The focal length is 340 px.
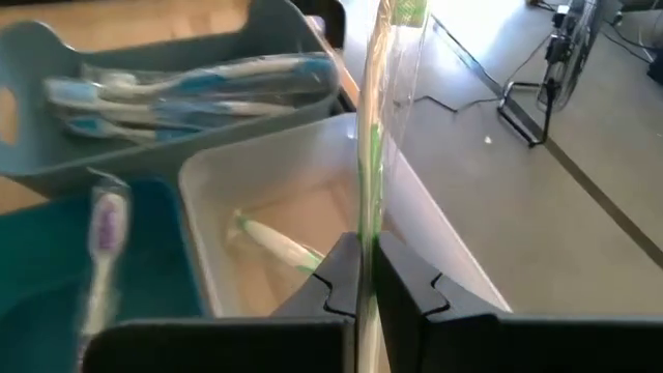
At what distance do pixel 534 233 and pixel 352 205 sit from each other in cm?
127.9

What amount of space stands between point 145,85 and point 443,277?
0.845 ft

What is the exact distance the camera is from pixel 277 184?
23.9cm

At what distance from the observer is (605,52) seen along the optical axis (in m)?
2.132

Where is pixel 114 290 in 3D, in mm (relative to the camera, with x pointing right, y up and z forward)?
(-106, -49, 156)

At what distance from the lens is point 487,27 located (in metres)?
2.162

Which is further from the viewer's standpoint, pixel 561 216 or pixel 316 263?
pixel 561 216

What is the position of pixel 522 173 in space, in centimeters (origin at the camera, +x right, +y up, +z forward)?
(80.3, 5.5, 144.9)

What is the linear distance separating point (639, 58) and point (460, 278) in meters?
2.840

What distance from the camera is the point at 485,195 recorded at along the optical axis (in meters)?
1.367

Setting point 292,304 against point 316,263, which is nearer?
point 292,304

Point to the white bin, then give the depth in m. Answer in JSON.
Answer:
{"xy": [311, 176], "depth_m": 0.249}

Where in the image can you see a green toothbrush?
[375, 114]

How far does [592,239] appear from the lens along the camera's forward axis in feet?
4.227

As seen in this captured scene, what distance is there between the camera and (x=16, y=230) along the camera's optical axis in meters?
0.168

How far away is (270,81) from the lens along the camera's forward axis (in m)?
0.231

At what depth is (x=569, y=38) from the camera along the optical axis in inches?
53.13

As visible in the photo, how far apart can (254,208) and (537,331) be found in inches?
8.72

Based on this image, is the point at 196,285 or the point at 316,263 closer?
the point at 196,285
